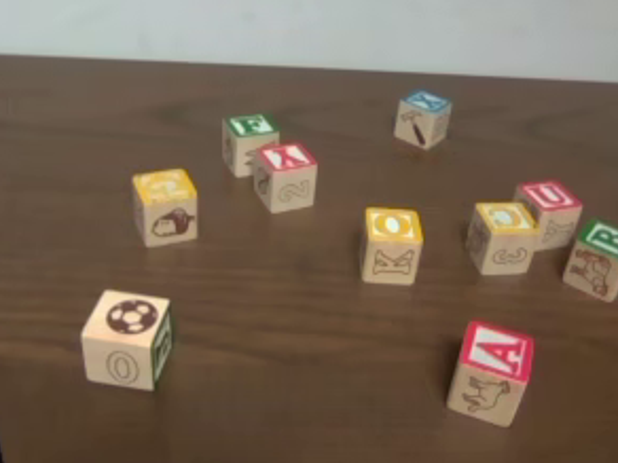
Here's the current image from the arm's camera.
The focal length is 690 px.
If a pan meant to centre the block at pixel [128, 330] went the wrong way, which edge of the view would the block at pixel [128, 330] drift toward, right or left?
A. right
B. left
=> B. left
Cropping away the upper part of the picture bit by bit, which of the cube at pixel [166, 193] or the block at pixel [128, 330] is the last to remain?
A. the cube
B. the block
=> B. the block
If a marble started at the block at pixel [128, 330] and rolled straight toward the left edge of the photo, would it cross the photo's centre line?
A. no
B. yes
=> A. no
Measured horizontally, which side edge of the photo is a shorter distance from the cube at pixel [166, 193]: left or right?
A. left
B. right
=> A. left
